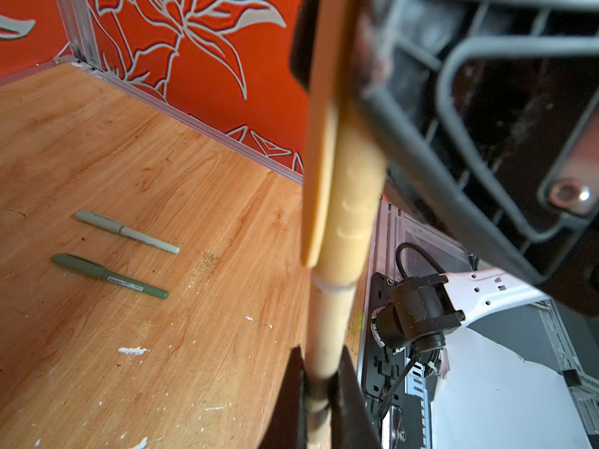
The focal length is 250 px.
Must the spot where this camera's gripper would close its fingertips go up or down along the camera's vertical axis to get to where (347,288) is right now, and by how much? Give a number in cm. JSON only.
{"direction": "up", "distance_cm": 3.3}

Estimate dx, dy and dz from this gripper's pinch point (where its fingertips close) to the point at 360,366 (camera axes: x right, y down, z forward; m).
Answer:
(0.092, 0.161, 0.300)

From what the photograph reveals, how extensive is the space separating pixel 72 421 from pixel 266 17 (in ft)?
1.925

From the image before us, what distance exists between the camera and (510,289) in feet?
1.072

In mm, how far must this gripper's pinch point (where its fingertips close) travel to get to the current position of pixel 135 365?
306

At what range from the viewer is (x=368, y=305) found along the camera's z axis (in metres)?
0.461

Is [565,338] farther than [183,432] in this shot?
Yes

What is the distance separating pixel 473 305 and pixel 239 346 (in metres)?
0.319

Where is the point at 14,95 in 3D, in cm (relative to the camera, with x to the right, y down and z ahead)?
(-48.0, -20.4, 44.5)

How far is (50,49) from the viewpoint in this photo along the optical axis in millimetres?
527

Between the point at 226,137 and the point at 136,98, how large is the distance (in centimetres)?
18.8

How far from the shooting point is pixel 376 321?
0.422 m

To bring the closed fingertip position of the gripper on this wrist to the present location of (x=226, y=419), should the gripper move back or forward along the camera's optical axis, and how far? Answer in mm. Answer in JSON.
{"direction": "forward", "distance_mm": 212}

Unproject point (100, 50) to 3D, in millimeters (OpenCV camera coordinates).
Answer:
(-453, -372, 587)

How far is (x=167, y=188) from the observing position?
450mm

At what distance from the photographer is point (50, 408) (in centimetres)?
26.9

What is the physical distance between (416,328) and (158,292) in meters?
0.347

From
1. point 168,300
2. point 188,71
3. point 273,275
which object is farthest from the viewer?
point 188,71

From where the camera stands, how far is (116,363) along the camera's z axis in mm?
304

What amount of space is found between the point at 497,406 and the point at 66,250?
71.2 cm

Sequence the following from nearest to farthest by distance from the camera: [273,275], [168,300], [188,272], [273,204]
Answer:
1. [168,300]
2. [188,272]
3. [273,275]
4. [273,204]

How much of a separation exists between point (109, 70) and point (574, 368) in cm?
123.5

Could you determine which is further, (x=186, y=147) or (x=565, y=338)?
(x=565, y=338)

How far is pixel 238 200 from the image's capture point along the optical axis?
0.488m

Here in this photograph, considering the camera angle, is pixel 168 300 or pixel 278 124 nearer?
pixel 168 300

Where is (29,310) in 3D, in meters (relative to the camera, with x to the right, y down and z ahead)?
(-0.304, 0.090, 0.304)

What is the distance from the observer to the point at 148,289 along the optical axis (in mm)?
347
